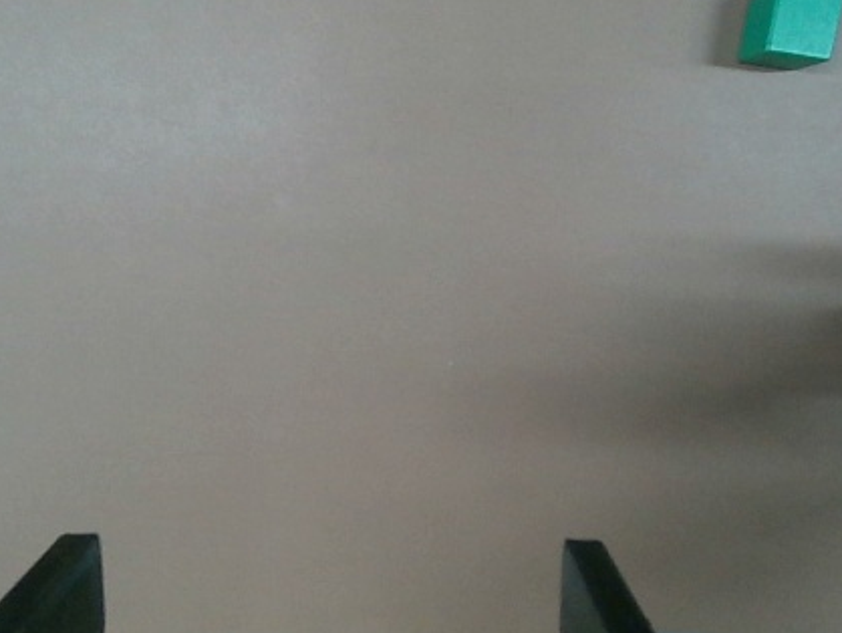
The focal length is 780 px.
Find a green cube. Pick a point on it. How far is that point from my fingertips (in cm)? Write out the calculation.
Where the fingertips would meet: pixel (333, 588), depth: about 16.4 cm
Green cube: pixel (790, 27), depth: about 56.9 cm
Forward = object depth - fingertip depth = 56.9 - 16.4 = 40.5 cm
Right of the fingertips: about 31.0 cm
Down from the fingertips: about -25.7 cm
Distance = sqrt(forward^2 + right^2 + down^2) = sqrt(40.5^2 + 31.0^2 + (-25.7)^2) = 57.1 cm
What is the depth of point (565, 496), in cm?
66.1
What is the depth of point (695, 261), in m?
0.632
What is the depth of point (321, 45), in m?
0.620
